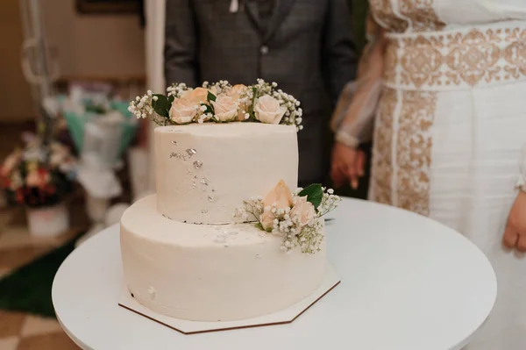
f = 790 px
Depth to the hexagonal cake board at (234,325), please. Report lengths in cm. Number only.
93.5

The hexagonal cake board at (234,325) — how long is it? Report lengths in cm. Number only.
26.4

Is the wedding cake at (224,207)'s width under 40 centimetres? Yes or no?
Yes.

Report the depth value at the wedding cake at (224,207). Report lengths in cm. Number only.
97.1

